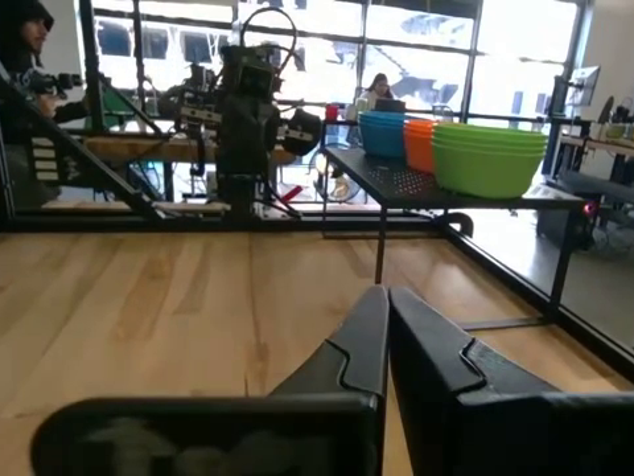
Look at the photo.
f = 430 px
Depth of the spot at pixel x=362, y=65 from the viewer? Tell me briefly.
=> Roughly 4.59 m from the viewpoint.
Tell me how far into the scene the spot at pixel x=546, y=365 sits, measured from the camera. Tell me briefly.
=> Depth: 0.41 m.
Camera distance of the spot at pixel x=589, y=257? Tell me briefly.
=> 3.28 m, roughly.
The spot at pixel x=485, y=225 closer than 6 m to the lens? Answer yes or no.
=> yes
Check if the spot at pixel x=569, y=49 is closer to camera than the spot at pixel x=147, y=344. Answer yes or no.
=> no
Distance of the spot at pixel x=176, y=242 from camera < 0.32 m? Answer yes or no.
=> no
